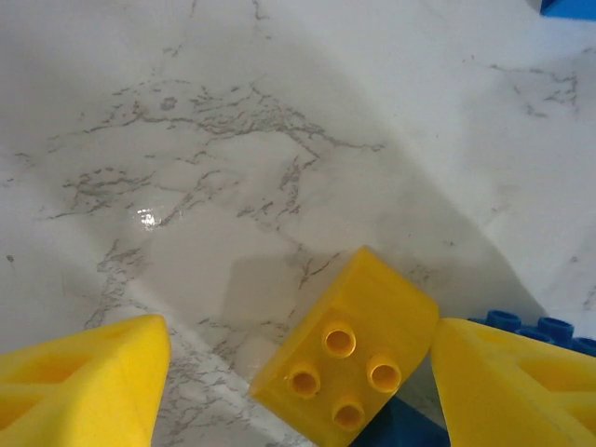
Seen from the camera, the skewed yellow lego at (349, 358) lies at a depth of ten centimetres.
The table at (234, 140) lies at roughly twelve centimetres from the camera.
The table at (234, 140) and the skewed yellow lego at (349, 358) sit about eight centimetres from each other.
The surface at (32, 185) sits thirteen centimetres from the camera.
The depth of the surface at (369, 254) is twelve centimetres.
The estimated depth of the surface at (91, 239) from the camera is thirteen centimetres.
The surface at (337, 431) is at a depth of eleven centimetres.
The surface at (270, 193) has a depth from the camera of twelve centimetres.
